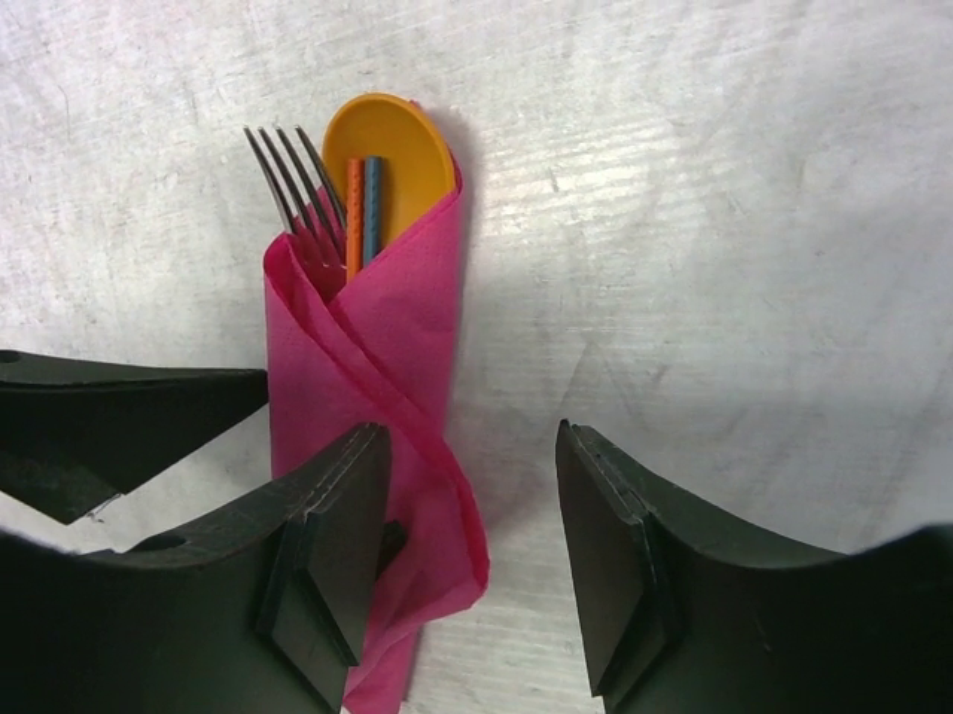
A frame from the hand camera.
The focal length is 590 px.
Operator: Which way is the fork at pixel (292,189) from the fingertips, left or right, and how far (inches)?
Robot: That's 2.2 inches to the left.
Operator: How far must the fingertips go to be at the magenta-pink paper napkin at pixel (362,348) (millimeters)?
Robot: My estimate: 46 millimeters.
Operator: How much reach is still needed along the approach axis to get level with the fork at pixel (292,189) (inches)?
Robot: Around 3.3 inches forward.
